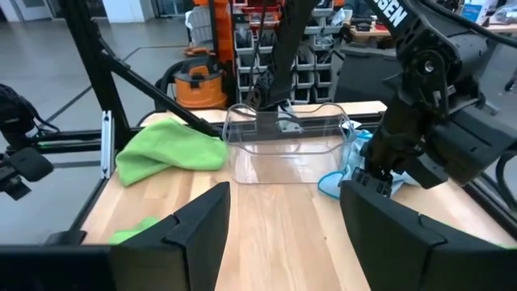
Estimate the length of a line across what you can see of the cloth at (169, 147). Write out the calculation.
Actual size: about 10.3 cm
Edges: (165, 120), (173, 166)
Apparent size = sqrt((173 - 165)^2 + (166 - 120)^2) = 47 px
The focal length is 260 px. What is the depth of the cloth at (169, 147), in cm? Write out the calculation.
Distance = focal length * actual size / apparent size = 260 * 10.3 / 47 = 57.0 cm
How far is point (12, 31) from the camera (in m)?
5.18
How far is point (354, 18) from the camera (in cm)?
224.0
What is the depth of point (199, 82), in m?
2.08
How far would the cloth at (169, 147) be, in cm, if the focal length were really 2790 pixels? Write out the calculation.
Distance = focal length * actual size / apparent size = 2790 * 10.3 / 47 = 611.4 cm
